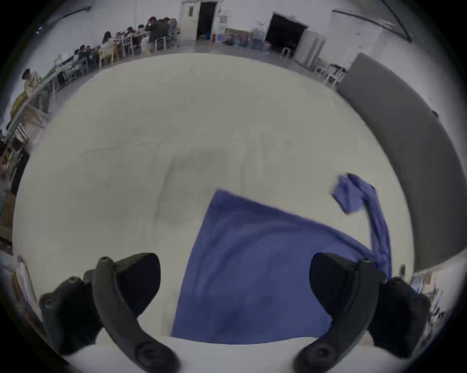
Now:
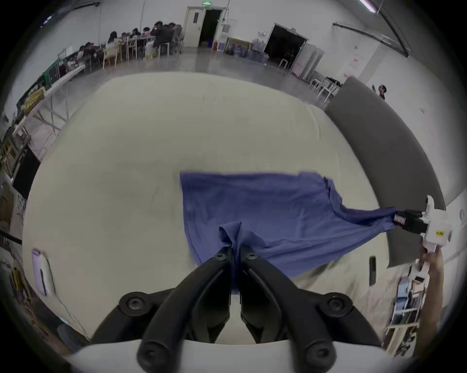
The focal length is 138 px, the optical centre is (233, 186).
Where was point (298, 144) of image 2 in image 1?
[319, 122]
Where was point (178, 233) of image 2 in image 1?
hidden
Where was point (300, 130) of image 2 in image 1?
[317, 107]
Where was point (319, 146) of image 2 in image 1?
[342, 127]
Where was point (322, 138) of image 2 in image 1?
[343, 118]
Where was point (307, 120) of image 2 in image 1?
[322, 97]
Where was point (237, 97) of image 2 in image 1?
[235, 70]
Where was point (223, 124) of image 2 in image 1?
[213, 96]
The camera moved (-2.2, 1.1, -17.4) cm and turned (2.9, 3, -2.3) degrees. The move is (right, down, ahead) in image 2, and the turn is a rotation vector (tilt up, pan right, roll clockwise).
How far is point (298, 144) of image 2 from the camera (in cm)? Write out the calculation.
Same point in image 1: (319, 122)
Lens distortion: too large to triangulate
Depth by eye ≈ 57.6 cm
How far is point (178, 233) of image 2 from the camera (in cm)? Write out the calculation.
Same point in image 1: hidden, so can't triangulate
Depth by eye ≈ 28.8 cm
